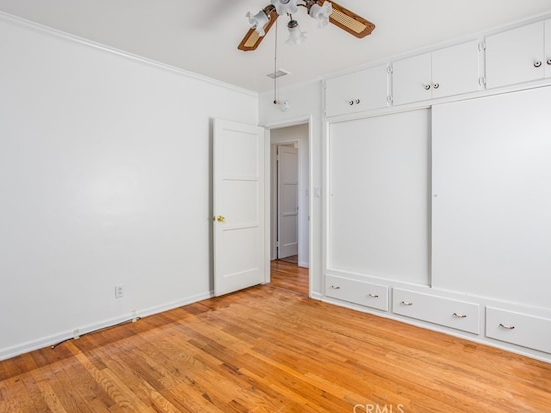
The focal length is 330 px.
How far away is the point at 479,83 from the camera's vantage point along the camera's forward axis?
2.58 m

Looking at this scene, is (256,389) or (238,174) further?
(238,174)

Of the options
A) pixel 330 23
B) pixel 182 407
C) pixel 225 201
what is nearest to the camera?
pixel 182 407

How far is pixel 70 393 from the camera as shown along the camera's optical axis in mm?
2121

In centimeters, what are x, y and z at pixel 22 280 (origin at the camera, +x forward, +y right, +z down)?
(264, -195, 57)

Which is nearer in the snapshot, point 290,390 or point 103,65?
point 290,390

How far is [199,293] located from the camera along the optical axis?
151 inches

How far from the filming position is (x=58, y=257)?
9.20ft

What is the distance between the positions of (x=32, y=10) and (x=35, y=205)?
1.43m

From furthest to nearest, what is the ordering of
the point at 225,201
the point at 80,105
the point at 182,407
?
the point at 225,201, the point at 80,105, the point at 182,407

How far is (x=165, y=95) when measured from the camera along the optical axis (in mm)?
3471

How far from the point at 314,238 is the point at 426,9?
7.99 ft

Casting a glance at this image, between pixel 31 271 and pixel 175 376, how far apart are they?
1.46 metres

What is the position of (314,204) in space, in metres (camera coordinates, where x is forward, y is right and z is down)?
(3.79, 0.46, -0.02)

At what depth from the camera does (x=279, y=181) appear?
599cm

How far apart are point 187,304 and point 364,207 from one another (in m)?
2.22

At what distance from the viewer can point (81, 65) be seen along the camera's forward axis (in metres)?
2.90

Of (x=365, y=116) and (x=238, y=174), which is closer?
(x=365, y=116)

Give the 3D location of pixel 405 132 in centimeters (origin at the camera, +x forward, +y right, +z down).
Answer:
(307, 125, -71)

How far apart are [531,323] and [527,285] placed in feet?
0.91

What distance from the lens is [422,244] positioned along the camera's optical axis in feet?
9.80

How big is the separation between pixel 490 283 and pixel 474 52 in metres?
1.90

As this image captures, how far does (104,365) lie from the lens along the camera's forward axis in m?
2.44
